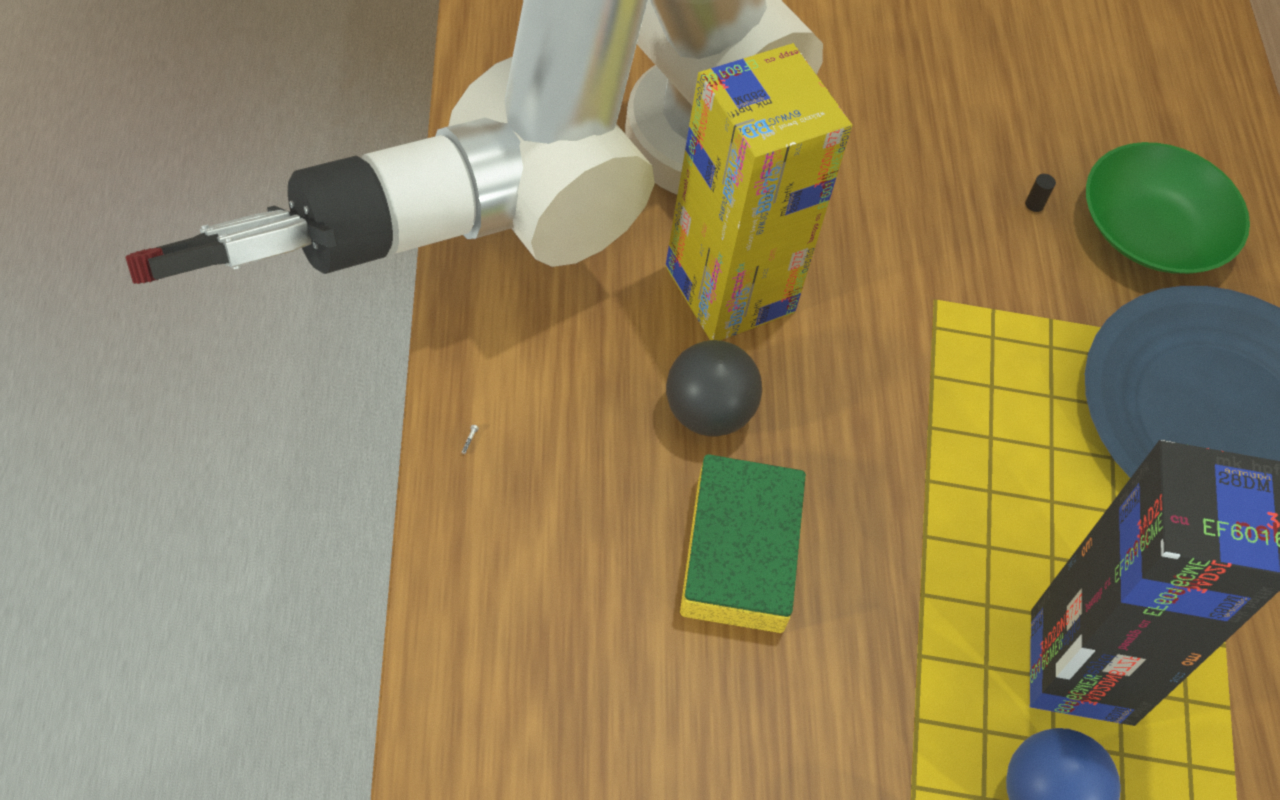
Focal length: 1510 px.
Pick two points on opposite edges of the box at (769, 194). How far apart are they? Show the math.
Physical size ~ 10.5 cm
Edge pixels: (680, 179), (827, 204)
Size in the image = sqrt((827 - 680)**2 + (204 - 179)**2) = 149 px
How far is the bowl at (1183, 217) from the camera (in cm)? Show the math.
Physical size ~ 12.9 cm
Edge pixels: (1091, 171), (1242, 246)
Size in the image = sqrt((1242 - 1091)**2 + (246 - 171)**2) = 169 px
Depth = focal length * physical size / size in the image = 1510 * 12.9 / 169 = 115.3 cm
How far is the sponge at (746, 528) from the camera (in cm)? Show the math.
Physical size ~ 11.1 cm
Edge pixels: (734, 624), (756, 463)
Size in the image = sqrt((756 - 734)**2 + (624 - 463)**2) = 162 px
Depth = focal length * physical size / size in the image = 1510 * 11.1 / 162 = 103.5 cm
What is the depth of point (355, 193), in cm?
94.5
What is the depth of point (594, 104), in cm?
96.6
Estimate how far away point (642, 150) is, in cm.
116.1
